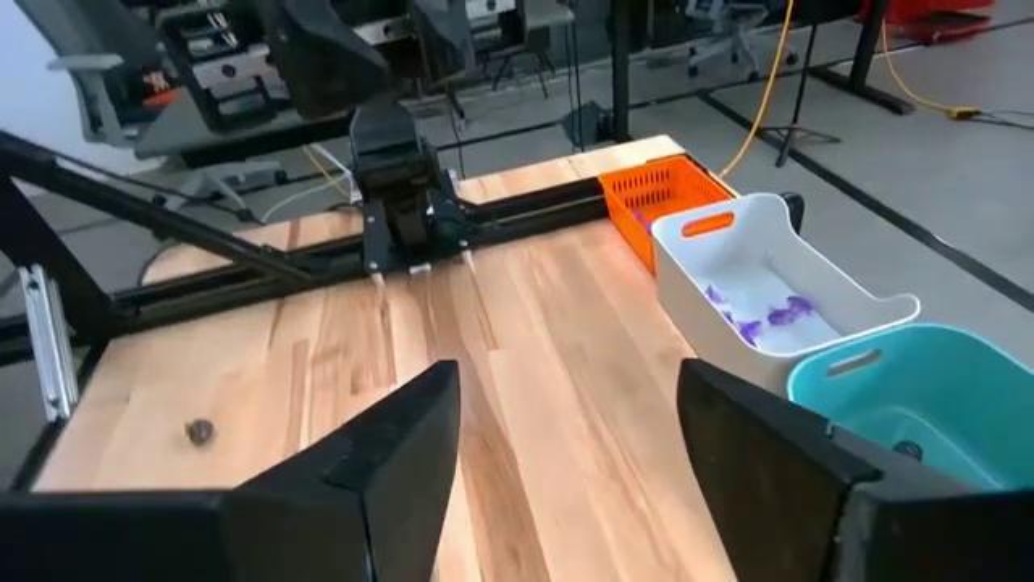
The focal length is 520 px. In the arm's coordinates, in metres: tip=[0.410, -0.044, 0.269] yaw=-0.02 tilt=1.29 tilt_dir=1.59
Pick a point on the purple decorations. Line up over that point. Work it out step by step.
Purple decorations: pixel (776, 316)
Spot straight below the gripper: below the image
Gap right in the image ≈ 0.192 m
Gap up in the image ≈ 0.302 m
Image right, in the arm's axes = (cos(yaw), sin(yaw)) = (cos(-0.02), sin(-0.02)) = (1.000, -0.020)
Image up, in the arm's axes = (-sin(yaw), cos(yaw)) = (0.020, 1.000)
Move = gap right * image right + gap up * image up = 0.192 * (1.000, -0.020) + 0.302 * (0.020, 1.000) = (0.198, 0.298) m
Goal = tip + move = (0.410, -0.044) + (0.198, 0.298) = (0.608, 0.254) m
Length of the move = sqrt(0.198^2 + 0.298^2) = 0.358 m
Already lined up (within 0.02 m)? 0.358 >= 0.02, so no
